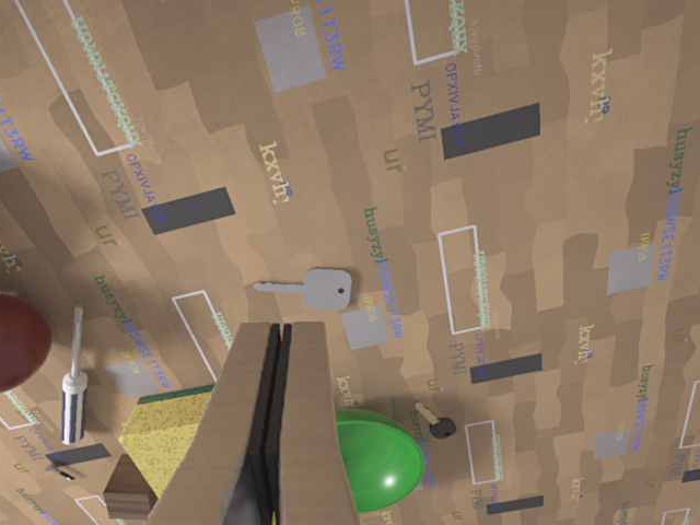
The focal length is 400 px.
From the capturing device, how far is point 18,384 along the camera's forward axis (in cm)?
20.5

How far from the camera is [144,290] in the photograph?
229mm

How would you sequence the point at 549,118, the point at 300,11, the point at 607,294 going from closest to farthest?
the point at 300,11 < the point at 549,118 < the point at 607,294

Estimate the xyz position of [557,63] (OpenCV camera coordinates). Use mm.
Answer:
(94, -91, 190)

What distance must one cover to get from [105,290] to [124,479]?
14.8 cm

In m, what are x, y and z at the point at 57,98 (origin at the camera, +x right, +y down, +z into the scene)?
(-0.136, -0.076, 0.179)

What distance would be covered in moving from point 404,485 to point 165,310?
0.679 ft

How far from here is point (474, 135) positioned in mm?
202

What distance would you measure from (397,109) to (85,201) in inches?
6.55

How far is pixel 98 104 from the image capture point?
0.595ft

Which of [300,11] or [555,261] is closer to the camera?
[300,11]

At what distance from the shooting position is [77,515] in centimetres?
32.5

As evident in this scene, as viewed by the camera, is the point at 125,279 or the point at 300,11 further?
the point at 125,279

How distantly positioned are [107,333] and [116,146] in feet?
0.390

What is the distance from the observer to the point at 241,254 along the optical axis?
22.3cm

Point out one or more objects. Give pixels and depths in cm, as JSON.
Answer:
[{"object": "block", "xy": [128, 492], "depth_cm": 26.9}, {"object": "key", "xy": [317, 288], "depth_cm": 23.3}, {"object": "bowl", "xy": [377, 458], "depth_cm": 30.5}, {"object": "bolt", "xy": [58, 471], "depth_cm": 29.1}, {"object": "screwdriver", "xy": [74, 391], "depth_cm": 24.4}]

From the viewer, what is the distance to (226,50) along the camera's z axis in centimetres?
17.6

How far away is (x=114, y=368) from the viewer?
0.254 m
